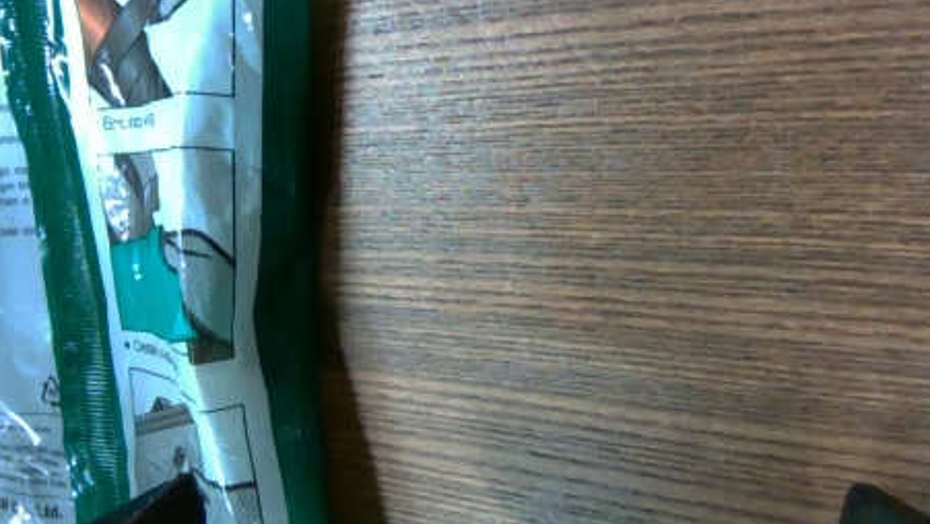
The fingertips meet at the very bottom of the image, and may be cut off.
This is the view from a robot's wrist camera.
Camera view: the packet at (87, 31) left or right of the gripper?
left
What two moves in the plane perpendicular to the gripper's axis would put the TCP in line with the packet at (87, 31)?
0.087 m to the left; 0.059 m up
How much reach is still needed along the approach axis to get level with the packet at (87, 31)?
0.069 m
